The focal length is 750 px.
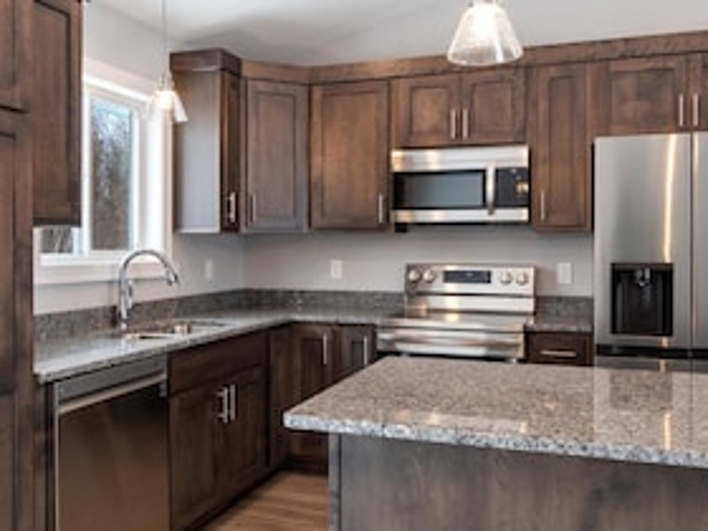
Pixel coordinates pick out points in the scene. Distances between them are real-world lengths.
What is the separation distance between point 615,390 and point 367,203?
2.35m

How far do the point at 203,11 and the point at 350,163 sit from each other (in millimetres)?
1112

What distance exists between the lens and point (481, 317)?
409 centimetres

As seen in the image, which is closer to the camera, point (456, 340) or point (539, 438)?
point (539, 438)

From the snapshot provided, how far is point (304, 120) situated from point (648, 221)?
6.41ft

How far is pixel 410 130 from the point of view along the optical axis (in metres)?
4.12

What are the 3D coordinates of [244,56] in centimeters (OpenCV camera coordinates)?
(-67, -127, 454)

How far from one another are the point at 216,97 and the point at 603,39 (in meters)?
2.12

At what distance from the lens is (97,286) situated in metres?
3.46

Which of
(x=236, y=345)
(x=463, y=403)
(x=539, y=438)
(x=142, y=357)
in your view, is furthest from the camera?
(x=236, y=345)

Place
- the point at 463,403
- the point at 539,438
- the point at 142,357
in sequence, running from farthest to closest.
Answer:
the point at 142,357
the point at 463,403
the point at 539,438

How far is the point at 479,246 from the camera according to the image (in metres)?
4.38

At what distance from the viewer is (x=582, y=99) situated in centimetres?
379

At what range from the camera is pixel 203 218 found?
402 centimetres

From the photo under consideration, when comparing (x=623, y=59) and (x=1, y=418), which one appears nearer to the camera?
(x=1, y=418)

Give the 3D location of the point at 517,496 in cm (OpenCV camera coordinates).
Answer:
(40, 56, 182)

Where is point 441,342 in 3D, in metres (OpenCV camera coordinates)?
(0.44, 0.38, 3.75)

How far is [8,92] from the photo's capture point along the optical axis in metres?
2.12

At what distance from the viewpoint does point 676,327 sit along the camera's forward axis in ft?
10.6

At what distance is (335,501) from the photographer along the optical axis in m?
1.98

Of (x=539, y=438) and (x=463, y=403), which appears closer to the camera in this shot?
(x=539, y=438)

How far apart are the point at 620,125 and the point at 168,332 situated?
241cm

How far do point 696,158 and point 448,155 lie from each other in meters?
1.29
